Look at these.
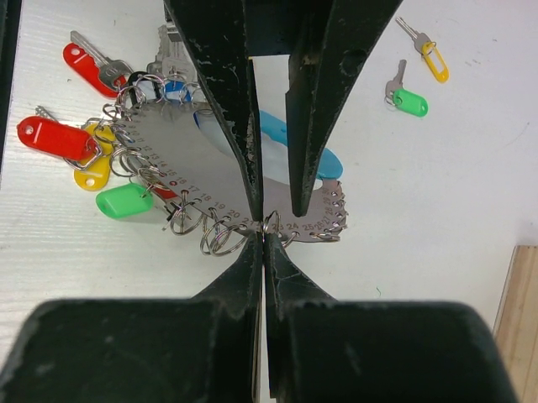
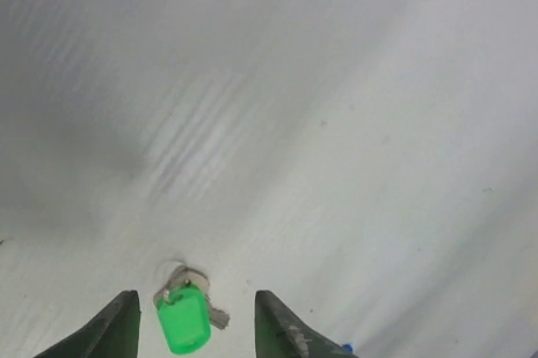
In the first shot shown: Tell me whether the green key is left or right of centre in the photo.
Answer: Left
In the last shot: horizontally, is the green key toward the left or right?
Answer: Left
